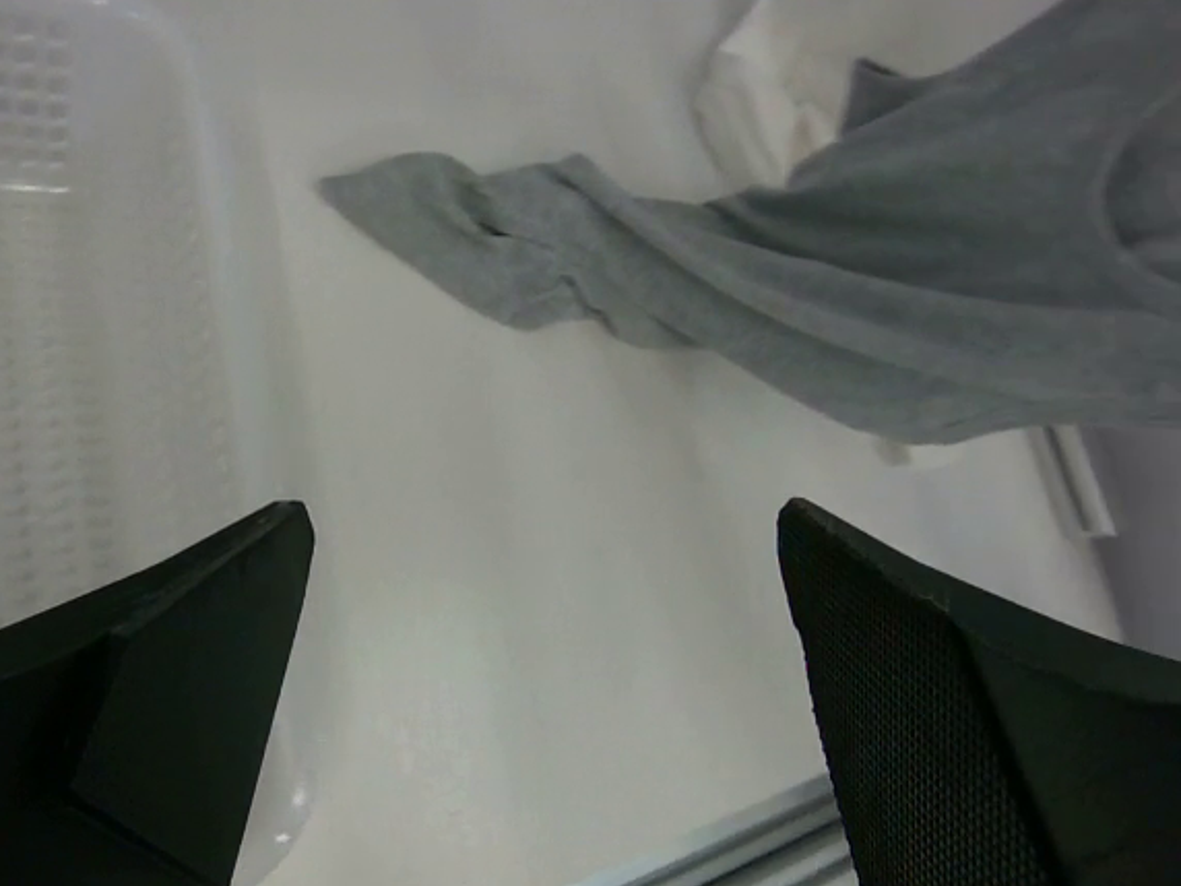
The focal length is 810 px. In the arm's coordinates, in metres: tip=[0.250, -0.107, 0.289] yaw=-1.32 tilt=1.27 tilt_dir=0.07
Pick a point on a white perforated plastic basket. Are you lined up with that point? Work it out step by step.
White perforated plastic basket: pixel (62, 414)
Going straight down, the gripper lands at: (254, 635)
Gap right in the picture ~ -0.096 m
Gap up in the picture ~ 0.091 m
Picture right, in the arm's axes = (cos(yaw), sin(yaw)) = (cos(-1.32), sin(-1.32)) = (0.248, -0.969)
Picture up, in the arm's axes = (-sin(yaw), cos(yaw)) = (0.969, 0.248)
Move = gap right * picture right + gap up * picture up = -0.096 * (0.248, -0.969) + 0.091 * (0.969, 0.248) = (0.064, 0.116) m
New position = tip + move = (0.250, -0.107) + (0.064, 0.116) = (0.314, 0.009) m
Length of the move = sqrt(0.064**2 + 0.116**2) = 0.132 m
Lined up (within 0.02 m)? 0.132 >= 0.02, so no
